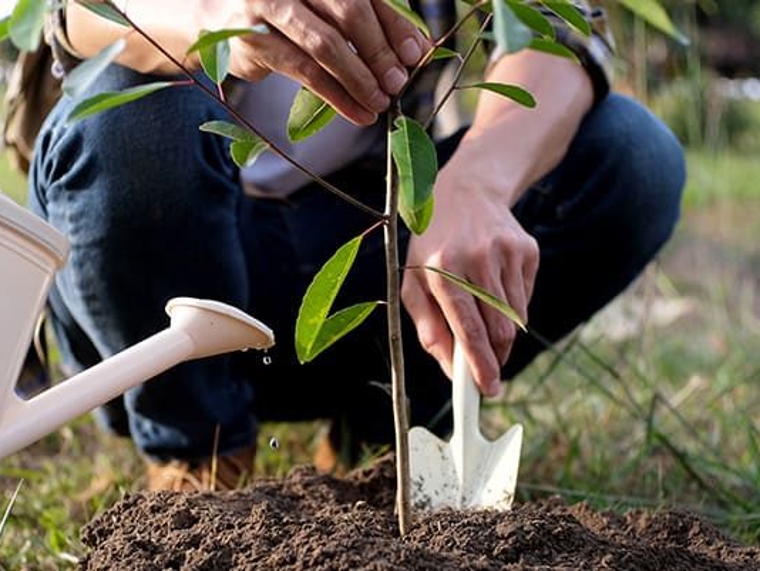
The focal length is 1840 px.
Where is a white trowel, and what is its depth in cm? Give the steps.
Position in the image: (464, 456)
Opposite edges: (463, 348), (463, 509)
Size in the image = 509 - 348 = 161 px
Actual size ≈ 11.5 cm
Depth = focal length * actual size / size in the image = 1840 * 11.5 / 161 = 131.4 cm
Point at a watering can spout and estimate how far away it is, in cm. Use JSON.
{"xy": [130, 369], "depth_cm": 111.4}
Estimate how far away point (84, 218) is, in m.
1.377
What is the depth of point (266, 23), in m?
1.136
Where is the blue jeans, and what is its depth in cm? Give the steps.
Position in the image: (273, 249)
Opposite edges: (57, 278), (666, 238)
Size in the image = sqrt((666 - 57)^2 + (278 - 238)^2) = 610 px
Actual size ≈ 50.6 cm
Depth = focal length * actual size / size in the image = 1840 * 50.6 / 610 = 152.6 cm
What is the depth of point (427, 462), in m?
1.333
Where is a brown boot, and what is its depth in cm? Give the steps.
Position in the image: (202, 473)
Opposite edges: (147, 480), (254, 466)
Size in the image = sqrt((254 - 147)^2 + (480 - 466)^2) = 108 px
Actual size ≈ 8.8 cm
Depth = focal length * actual size / size in the image = 1840 * 8.8 / 108 = 149.9 cm
